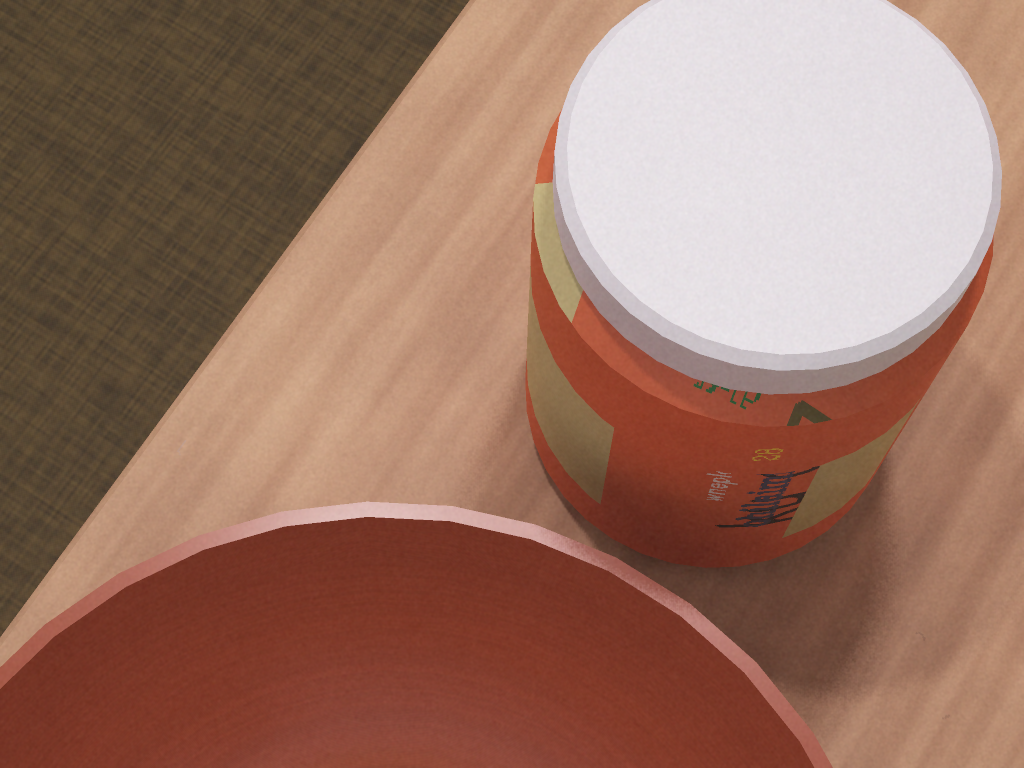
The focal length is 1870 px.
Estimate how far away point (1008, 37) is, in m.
0.454
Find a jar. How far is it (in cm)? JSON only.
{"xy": [750, 266], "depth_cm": 30.2}
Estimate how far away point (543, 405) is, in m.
0.378
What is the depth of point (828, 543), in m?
0.408
